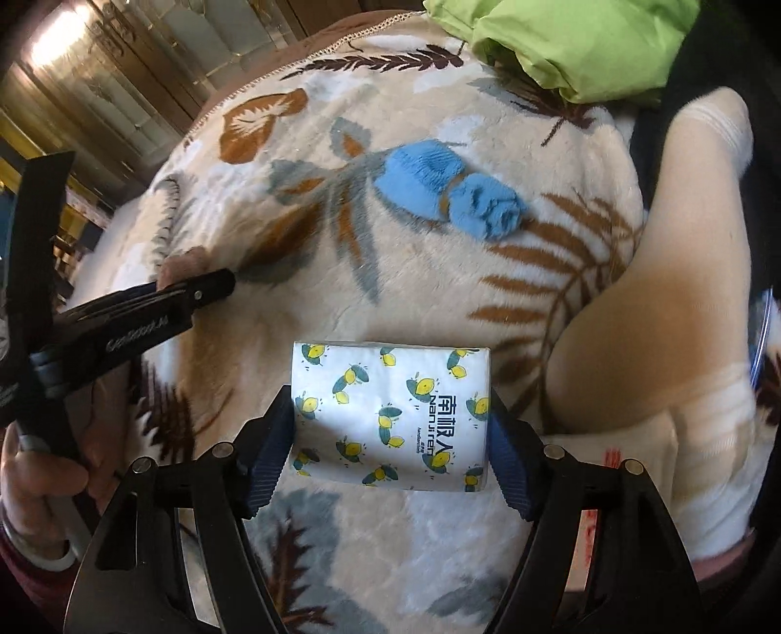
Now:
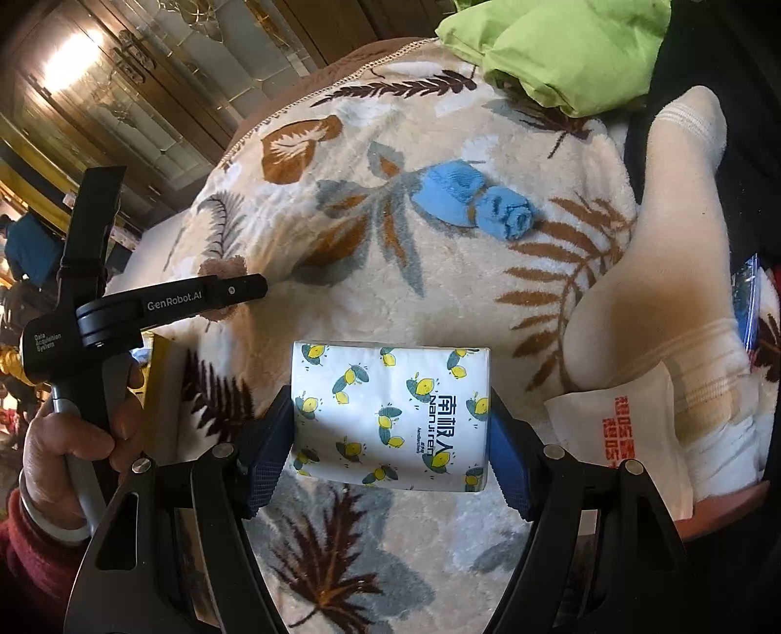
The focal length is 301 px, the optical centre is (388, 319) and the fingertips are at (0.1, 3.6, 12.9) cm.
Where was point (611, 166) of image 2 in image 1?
[617, 162]
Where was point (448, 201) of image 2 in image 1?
[416, 188]
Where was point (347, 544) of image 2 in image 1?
[294, 576]
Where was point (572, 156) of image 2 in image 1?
[570, 147]
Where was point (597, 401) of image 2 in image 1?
[584, 447]
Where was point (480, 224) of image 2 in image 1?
[454, 219]
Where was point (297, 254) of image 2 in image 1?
[243, 247]
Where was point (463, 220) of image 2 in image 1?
[433, 212]
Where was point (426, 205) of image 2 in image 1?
[391, 191]
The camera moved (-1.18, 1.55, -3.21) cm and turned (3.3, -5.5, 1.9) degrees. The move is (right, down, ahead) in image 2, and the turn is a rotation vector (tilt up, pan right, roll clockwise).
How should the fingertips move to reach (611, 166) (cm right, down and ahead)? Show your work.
Match in image 1: (617, 162)
Lens distortion: too large to triangulate
Estimated depth ≈ 13.9 cm
Right of the camera ≈ 14.8 cm
Down from the camera ≈ -10.2 cm
Offset = (right, down, depth) - fingertips = (14.8, -10.2, 13.9) - (0.1, 3.6, 12.9) = (14.7, -13.8, 1.0) cm
Between the fingers? no
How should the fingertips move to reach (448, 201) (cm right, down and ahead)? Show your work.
Match in image 1: (416, 188)
Lens distortion: small
Corrected for the turn = (416, 188) rotated by (-3.3, 5.5, -1.9) degrees = (440, 205)
Disparity in x = 440 - 448 = -8 px, too small to triangulate
Estimated depth ≈ 17.4 cm
Right of the camera ≈ 3.7 cm
Down from the camera ≈ -7.3 cm
Offset = (right, down, depth) - fingertips = (3.7, -7.3, 17.4) - (0.1, 3.6, 12.9) = (3.6, -10.9, 4.5) cm
Between the fingers? no
